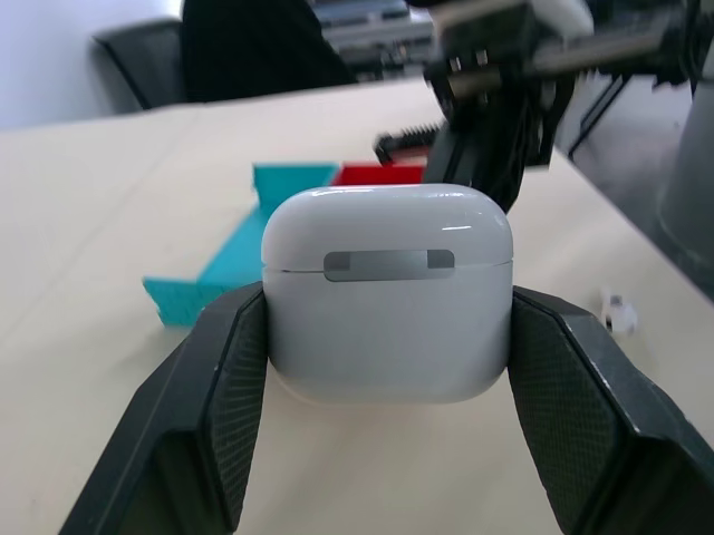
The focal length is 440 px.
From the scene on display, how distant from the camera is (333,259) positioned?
87mm

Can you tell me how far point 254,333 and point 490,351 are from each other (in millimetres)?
47

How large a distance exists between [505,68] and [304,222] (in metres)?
0.11

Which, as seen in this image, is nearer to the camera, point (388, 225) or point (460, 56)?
point (388, 225)

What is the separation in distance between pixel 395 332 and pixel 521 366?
2.7 cm

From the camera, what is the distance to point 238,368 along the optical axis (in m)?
0.07

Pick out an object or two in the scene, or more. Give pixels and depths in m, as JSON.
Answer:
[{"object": "white case", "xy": [386, 290], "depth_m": 0.087}]

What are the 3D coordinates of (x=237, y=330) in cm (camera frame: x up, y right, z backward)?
(-1.1, -2.1, -7.8)

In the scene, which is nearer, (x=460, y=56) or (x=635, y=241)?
(x=460, y=56)

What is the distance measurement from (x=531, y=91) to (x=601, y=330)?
0.12 meters

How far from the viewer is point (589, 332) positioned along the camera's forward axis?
0.237ft

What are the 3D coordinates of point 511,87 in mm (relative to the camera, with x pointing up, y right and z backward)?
(68, 58, -161)

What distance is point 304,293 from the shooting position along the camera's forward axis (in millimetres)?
88

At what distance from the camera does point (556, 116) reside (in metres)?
0.18

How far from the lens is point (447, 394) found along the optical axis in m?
0.09

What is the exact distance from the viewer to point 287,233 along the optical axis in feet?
0.29

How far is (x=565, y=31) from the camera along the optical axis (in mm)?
154

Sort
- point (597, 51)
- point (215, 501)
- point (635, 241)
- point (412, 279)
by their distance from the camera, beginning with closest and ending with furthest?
point (215, 501)
point (412, 279)
point (597, 51)
point (635, 241)
